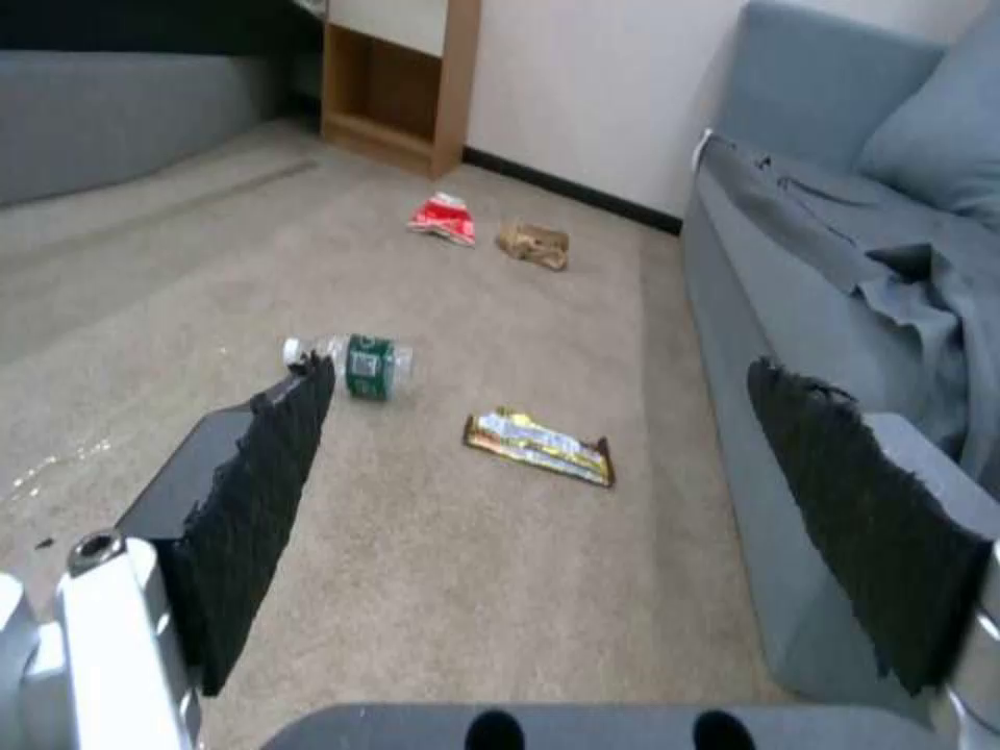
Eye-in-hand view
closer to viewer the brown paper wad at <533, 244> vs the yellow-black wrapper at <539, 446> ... yellow-black wrapper
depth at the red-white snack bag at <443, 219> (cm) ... 127
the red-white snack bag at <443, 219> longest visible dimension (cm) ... 14
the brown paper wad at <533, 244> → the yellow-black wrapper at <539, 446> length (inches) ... 25
